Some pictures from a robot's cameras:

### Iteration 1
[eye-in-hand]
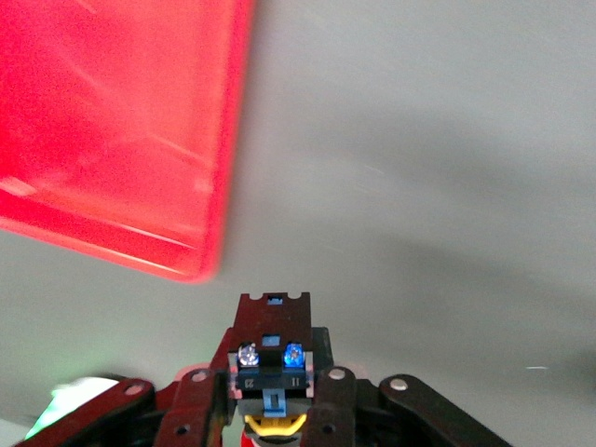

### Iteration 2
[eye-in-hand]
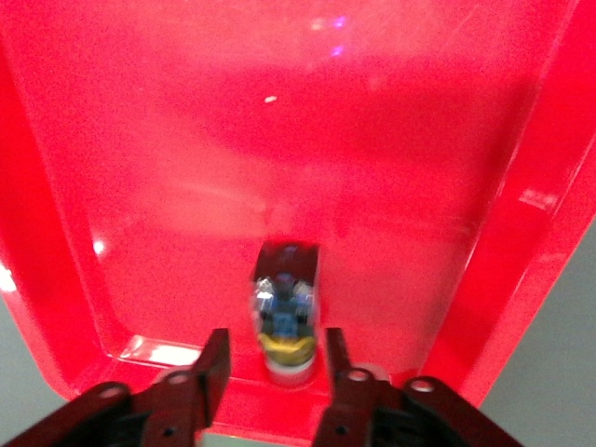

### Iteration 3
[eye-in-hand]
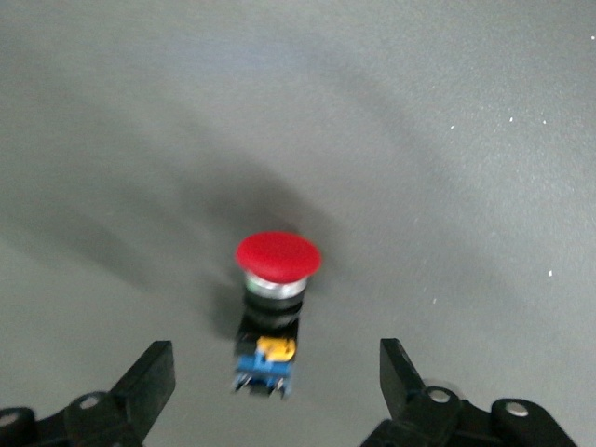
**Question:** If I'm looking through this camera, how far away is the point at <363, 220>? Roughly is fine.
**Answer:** 18 cm

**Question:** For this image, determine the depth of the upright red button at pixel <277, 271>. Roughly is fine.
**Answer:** 16 cm

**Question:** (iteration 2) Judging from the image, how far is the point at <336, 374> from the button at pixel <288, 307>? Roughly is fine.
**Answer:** 4 cm

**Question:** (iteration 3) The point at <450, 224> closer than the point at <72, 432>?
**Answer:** nope

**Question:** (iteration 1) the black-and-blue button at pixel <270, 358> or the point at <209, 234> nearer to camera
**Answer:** the black-and-blue button at pixel <270, 358>

